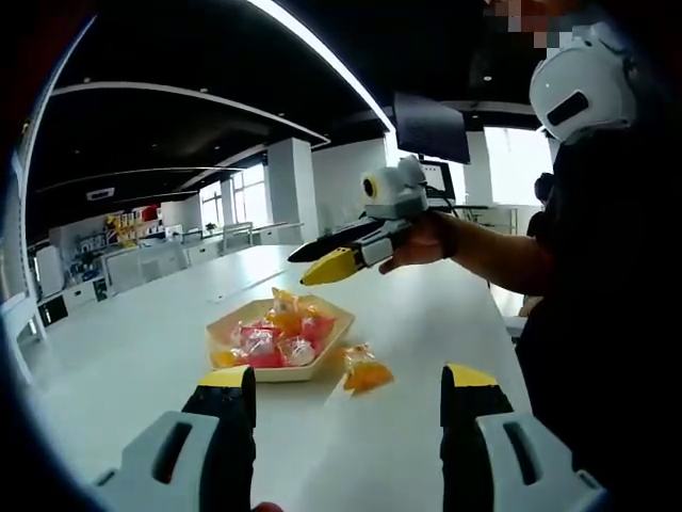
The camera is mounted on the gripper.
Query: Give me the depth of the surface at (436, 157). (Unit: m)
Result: 0.97 m
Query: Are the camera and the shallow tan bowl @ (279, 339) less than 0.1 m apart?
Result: no
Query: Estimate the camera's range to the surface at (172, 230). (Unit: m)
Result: 5.37 m
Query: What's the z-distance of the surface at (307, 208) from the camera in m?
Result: 4.21 m
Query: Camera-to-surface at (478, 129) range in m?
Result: 3.27 m
